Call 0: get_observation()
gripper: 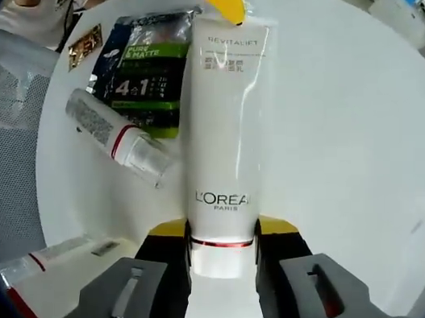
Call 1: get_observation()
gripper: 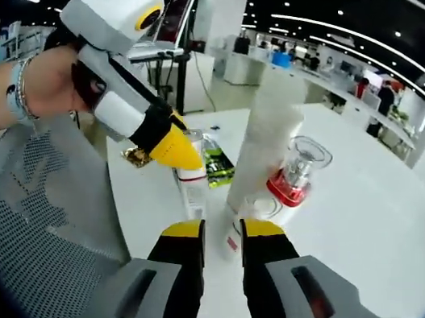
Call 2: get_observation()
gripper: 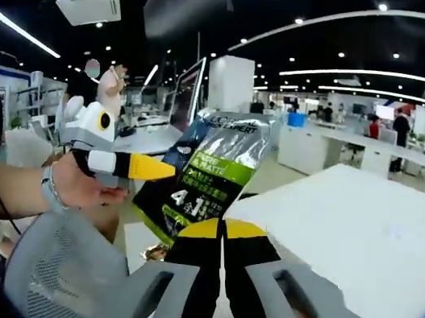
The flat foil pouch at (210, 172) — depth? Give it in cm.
approximately 14.8 cm

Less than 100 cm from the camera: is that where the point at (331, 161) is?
no

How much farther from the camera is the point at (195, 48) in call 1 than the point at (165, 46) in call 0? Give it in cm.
354.3 cm

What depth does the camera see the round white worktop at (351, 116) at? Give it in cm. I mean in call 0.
approximately 12.5 cm

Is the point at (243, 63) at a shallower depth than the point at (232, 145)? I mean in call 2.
no

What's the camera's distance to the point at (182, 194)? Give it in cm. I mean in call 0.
approximately 12.8 cm

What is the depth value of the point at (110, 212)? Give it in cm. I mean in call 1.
approximately 22.1 cm

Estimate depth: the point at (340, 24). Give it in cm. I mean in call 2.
approximately 158.1 cm

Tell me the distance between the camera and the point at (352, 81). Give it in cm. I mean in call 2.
approximately 355.0 cm

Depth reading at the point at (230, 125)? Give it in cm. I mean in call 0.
approximately 9.8 cm

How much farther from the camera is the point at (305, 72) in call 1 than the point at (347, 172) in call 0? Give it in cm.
254.0 cm

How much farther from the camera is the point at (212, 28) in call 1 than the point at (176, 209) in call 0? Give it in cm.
310.2 cm

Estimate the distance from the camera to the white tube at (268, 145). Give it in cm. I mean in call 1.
approximately 15.1 cm

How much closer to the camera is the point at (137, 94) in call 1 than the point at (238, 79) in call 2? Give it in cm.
405.7 cm

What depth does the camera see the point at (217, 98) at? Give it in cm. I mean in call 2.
approximately 440.0 cm

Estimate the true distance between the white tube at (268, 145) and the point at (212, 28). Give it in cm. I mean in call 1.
approximately 438.6 cm

